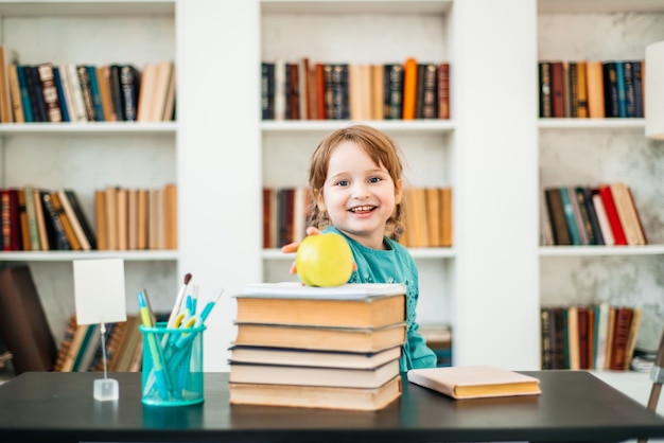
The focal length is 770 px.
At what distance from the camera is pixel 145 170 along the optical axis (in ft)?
11.1

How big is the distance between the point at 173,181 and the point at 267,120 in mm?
566

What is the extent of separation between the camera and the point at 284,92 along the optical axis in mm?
3135

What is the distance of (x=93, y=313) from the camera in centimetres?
124

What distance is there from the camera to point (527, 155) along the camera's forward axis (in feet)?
10.1

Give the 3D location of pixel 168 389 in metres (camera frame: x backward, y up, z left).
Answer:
(-1.12, -0.24, 0.24)

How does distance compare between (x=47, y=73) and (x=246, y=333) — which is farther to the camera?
(x=47, y=73)

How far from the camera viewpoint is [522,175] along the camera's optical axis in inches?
121

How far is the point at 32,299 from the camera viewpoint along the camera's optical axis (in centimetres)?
318

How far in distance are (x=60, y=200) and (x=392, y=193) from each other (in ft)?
6.52

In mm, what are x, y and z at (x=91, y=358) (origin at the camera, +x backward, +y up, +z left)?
(-3109, -554, 969)

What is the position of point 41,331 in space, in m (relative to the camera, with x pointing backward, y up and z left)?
(-3.14, -0.45, 1.18)

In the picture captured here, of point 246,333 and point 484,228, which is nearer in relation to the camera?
point 246,333

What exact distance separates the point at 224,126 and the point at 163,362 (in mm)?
2046

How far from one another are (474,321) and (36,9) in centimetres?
222

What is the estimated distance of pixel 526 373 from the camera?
4.51 feet

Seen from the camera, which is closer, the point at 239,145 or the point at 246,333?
the point at 246,333

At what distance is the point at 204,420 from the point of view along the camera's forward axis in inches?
40.2

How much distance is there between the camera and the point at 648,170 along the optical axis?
11.2ft

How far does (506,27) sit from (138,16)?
5.19 feet

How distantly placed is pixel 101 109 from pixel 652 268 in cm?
248
